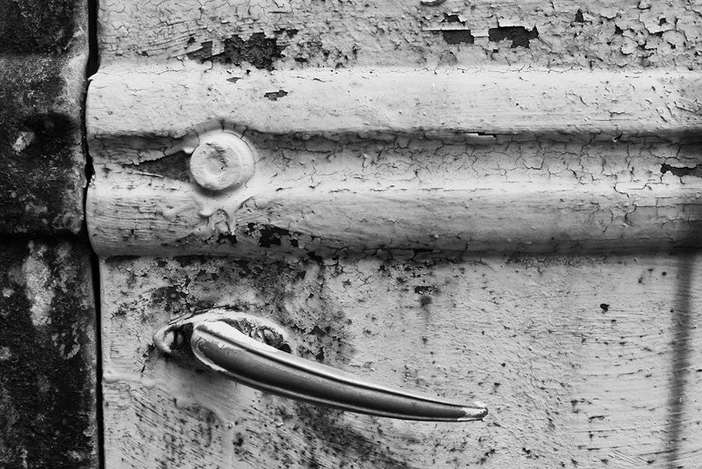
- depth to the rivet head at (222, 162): 41.1 cm
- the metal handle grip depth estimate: 38.5 cm
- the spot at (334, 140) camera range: 41.3 cm
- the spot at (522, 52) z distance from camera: 41.4 cm
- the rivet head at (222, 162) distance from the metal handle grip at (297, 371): 9.2 cm
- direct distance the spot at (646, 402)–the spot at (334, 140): 17.3 cm
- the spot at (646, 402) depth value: 42.4 cm
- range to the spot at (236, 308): 42.3 cm
